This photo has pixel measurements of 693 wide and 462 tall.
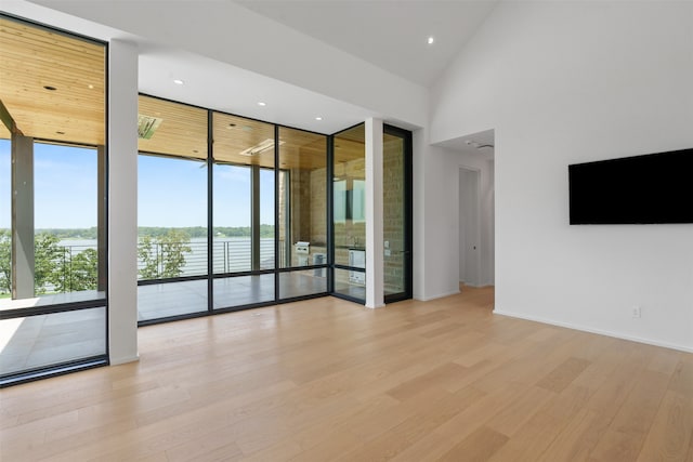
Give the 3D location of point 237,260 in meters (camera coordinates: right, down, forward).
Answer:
(-1.72, 0.46, 5.12)

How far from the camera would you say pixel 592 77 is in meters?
4.05

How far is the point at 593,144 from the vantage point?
4051 mm

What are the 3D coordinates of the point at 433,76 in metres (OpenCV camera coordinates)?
(1.54, -2.74, 5.72)

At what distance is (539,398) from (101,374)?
3.72 metres

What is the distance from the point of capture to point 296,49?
4.09 meters

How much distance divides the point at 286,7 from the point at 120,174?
2.66 metres

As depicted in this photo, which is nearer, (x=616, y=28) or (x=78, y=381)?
(x=78, y=381)

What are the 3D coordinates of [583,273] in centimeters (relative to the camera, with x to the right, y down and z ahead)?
(304, 54, 416)

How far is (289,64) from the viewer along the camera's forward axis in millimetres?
4016

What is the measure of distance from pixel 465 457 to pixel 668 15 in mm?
4928

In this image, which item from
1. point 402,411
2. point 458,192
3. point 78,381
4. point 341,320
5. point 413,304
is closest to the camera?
point 402,411

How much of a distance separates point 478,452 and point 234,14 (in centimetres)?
455

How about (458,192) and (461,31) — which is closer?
(461,31)

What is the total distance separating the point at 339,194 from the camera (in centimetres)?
612

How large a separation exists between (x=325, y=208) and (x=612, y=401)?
4.82m

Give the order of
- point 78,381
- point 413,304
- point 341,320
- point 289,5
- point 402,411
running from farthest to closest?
1. point 413,304
2. point 341,320
3. point 289,5
4. point 78,381
5. point 402,411

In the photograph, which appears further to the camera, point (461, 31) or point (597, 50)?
point (461, 31)

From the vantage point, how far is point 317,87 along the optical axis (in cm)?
428

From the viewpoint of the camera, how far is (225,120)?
4.97 meters

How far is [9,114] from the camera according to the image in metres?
2.91

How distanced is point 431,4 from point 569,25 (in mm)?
1817

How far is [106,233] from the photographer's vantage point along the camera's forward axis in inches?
126
